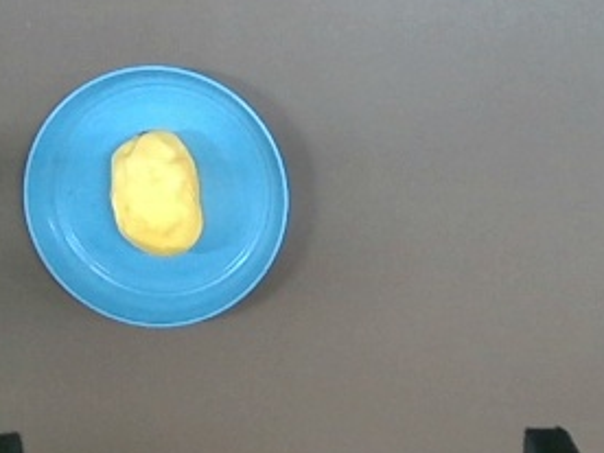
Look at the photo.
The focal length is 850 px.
To retreat from the potato, should a gripper at the image's centre head left or right in the picture?
Right

If someone blew on the potato from the side facing away from the middle of the photo, which way would it drift in the image, left or right?
Right

